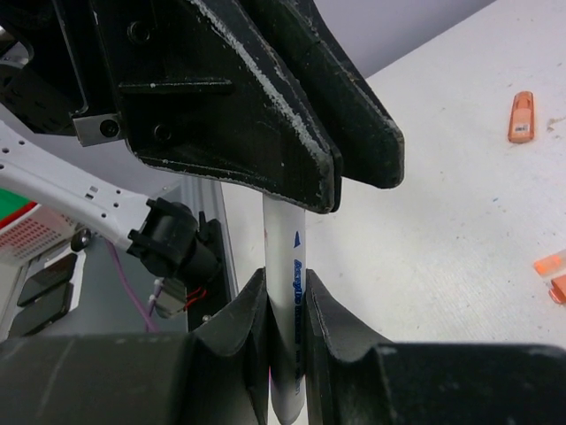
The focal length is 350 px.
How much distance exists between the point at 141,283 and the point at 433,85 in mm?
591

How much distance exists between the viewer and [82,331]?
599 mm

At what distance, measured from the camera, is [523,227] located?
371 mm

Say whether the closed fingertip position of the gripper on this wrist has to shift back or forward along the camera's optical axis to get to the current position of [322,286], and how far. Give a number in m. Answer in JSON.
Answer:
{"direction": "back", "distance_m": 0.031}

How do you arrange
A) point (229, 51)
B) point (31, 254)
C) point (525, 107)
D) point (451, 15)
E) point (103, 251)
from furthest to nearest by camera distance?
1. point (31, 254)
2. point (103, 251)
3. point (451, 15)
4. point (525, 107)
5. point (229, 51)

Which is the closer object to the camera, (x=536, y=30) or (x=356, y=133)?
(x=356, y=133)

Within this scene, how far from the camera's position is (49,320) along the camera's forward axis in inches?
25.35

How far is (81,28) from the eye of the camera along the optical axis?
0.109 metres

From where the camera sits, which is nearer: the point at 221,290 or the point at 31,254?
the point at 221,290

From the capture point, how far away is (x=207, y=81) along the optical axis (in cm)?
7.7

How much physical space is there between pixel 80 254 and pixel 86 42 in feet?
2.494

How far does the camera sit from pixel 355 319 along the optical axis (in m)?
0.090

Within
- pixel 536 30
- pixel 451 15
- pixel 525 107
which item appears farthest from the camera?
pixel 451 15

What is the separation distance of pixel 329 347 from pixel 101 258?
74.7cm

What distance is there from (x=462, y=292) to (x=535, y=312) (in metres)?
0.065

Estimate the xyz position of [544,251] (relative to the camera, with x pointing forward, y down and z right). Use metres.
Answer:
(0.348, 0.034, 0.257)

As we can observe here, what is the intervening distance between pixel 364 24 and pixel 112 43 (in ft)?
2.061

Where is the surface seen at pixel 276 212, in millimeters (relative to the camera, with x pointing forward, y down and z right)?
(94, -1, -4)

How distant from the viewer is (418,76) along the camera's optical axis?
0.584m

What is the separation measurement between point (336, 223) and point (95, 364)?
465mm

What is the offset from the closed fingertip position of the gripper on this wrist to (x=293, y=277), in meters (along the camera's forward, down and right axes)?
(-0.049, -0.001, 0.002)

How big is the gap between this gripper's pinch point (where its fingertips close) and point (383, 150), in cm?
8.5

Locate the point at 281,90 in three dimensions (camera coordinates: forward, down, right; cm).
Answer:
(6.8, -2.5, -0.2)

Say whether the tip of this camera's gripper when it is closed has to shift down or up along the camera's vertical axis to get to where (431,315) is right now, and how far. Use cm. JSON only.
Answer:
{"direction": "down", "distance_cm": 8.5}

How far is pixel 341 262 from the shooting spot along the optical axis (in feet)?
1.478

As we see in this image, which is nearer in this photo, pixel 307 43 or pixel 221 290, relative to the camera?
pixel 307 43

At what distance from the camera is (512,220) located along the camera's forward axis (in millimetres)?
379
